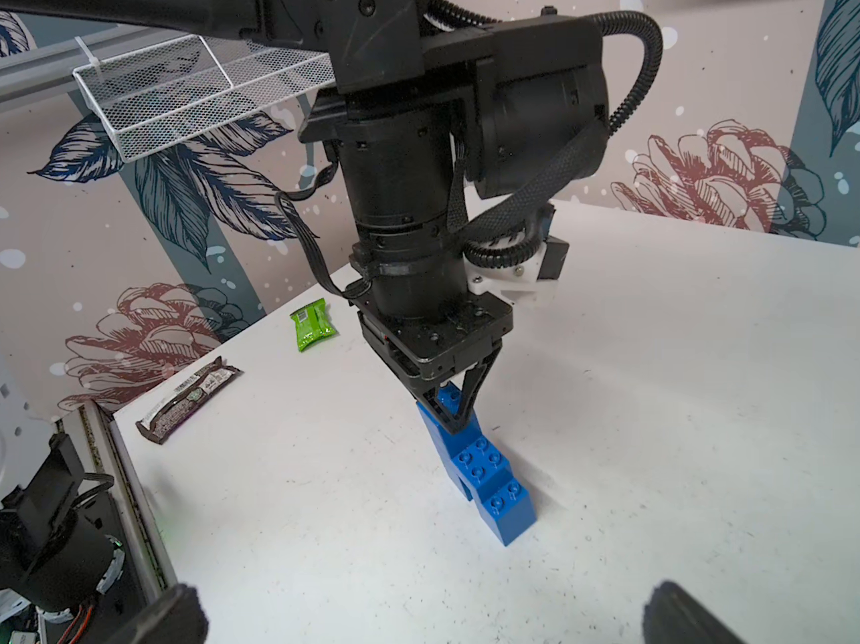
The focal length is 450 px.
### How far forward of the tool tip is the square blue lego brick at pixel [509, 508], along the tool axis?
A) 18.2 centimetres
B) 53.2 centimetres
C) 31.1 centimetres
A

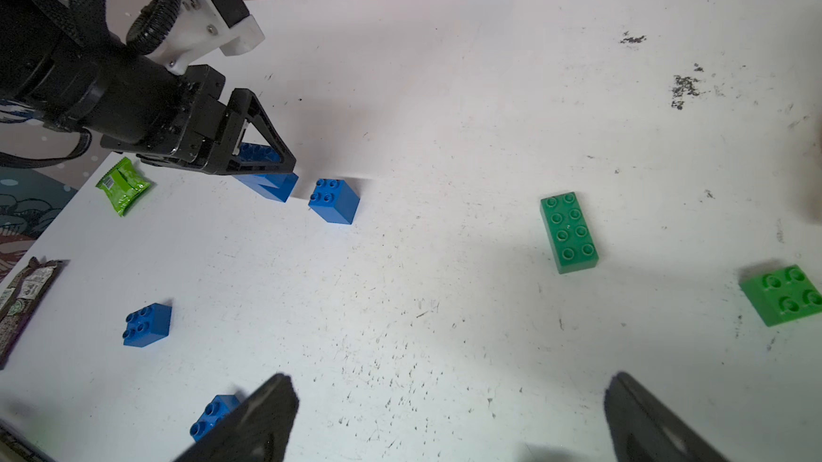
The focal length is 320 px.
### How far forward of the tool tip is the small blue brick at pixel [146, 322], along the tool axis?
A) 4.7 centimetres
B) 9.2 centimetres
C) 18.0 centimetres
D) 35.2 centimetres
C

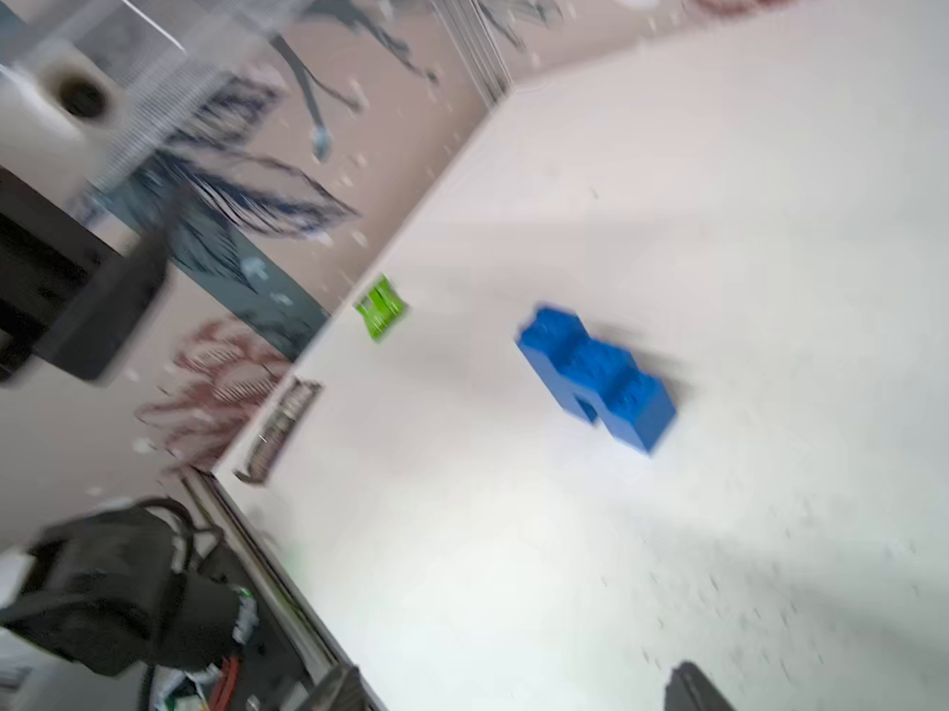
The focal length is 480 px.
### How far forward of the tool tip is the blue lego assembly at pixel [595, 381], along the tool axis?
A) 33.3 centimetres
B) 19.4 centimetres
B

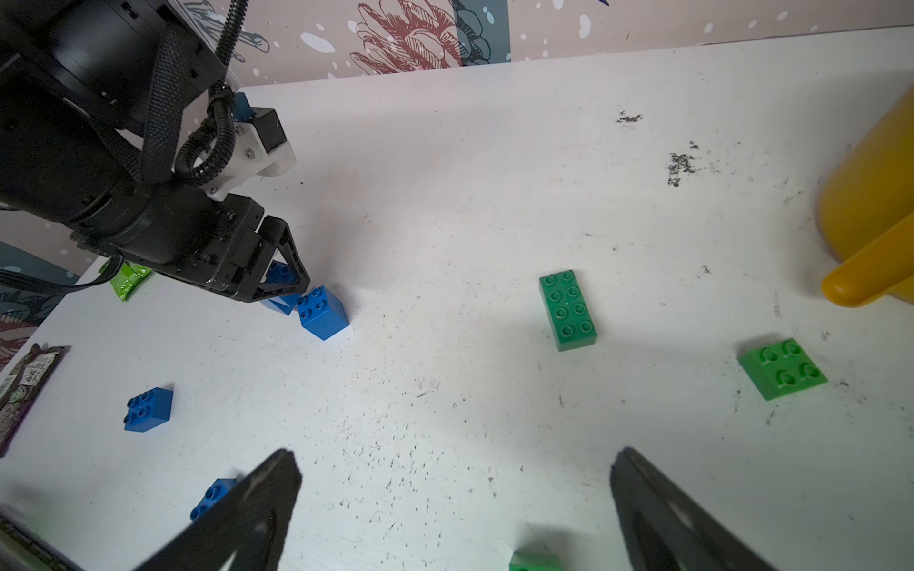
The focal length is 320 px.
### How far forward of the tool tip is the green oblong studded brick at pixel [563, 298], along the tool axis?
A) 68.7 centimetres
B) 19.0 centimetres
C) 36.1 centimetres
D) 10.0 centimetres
B

